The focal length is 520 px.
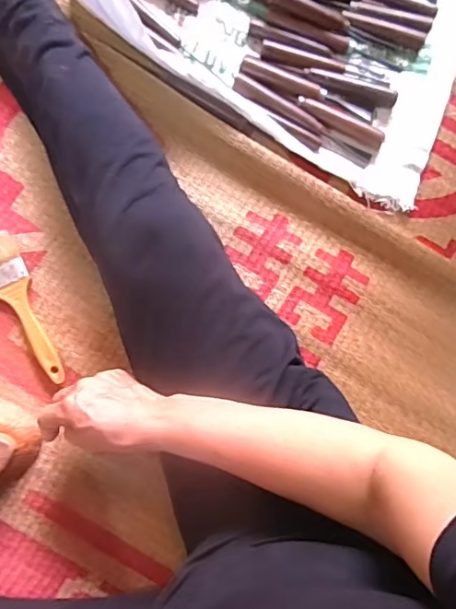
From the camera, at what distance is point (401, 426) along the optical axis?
1.933ft

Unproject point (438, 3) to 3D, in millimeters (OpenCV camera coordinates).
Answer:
(272, -390, 630)

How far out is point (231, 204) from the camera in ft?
2.005

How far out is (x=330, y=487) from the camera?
14.91 inches

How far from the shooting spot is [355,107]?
61.7cm

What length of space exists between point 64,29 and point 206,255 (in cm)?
30.5

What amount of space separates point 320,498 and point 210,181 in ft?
1.245

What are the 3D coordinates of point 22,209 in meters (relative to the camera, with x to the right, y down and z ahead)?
(-0.231, -0.110, 0.602)

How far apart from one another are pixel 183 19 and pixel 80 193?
27.3 cm

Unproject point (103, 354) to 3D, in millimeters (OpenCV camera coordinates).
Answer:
(-135, 52, 589)

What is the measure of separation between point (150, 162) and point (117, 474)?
0.328 metres

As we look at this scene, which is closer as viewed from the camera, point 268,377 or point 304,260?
point 268,377

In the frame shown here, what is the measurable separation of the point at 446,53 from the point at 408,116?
100 millimetres

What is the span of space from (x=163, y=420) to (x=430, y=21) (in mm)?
575

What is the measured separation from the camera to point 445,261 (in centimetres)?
58.8

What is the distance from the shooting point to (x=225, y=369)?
472 millimetres

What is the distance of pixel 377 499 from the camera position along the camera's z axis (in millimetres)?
349

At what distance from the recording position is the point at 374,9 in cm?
62.4

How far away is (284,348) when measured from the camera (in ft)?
1.619

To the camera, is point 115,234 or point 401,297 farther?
point 401,297

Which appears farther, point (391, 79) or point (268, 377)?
point (391, 79)
